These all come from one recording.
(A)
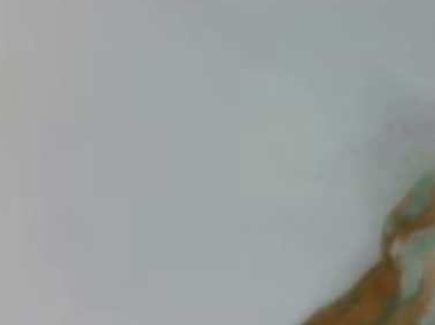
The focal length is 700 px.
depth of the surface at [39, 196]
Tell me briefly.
Its depth is about 23.5 centimetres.
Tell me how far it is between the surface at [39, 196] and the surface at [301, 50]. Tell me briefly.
I get 10.5 centimetres.
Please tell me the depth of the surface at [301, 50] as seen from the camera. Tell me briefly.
About 25.4 centimetres.
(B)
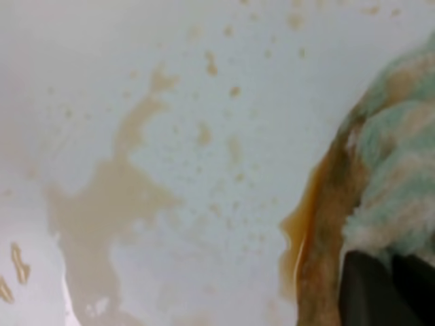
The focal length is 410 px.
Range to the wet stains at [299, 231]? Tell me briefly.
I'd estimate 13.8 centimetres.
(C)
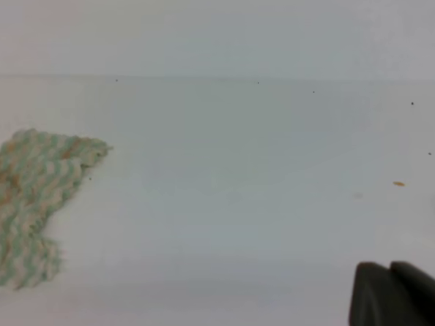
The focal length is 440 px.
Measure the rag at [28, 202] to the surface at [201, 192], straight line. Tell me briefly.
Best guess: 14.0 centimetres.
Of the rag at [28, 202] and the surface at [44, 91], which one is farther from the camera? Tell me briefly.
The surface at [44, 91], by depth.
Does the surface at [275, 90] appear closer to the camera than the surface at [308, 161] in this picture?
nope
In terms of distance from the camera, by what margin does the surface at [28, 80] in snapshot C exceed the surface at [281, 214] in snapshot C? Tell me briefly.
The surface at [28, 80] in snapshot C is farther by 17.6 centimetres.
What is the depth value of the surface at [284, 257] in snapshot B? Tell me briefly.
The camera is 14.0 centimetres from the surface at [284, 257] in snapshot B.
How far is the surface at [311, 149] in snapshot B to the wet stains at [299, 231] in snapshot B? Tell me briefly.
Roughly 2.8 centimetres in a straight line.
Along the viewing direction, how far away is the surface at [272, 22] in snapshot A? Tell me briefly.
It's roughly 25.7 centimetres from the lens.
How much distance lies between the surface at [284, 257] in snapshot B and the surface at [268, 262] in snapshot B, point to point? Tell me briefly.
They're about 0.5 centimetres apart.
